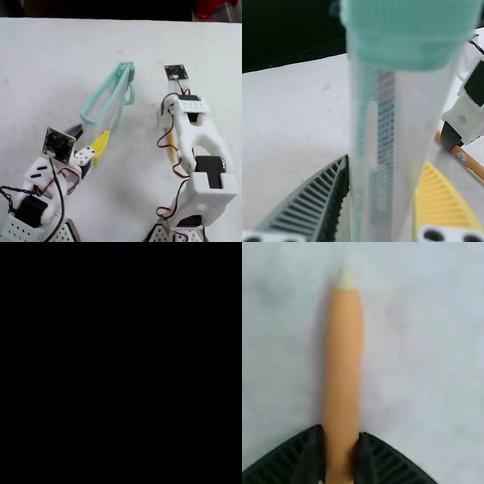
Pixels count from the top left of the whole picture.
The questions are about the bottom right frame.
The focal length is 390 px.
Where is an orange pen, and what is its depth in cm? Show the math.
Location: (343, 358)
Edge pixels: (322, 426), (359, 428)
Apparent size = sqrt((359 - 322)^2 + (428 - 426)^2) = 37 px
True size ≈ 1.2 cm
Distance = focal length * true size / apparent size = 390 * 1.2 / 37 = 12.6 cm
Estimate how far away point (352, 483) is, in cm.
12.5
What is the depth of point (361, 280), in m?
0.125
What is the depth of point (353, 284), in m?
0.122
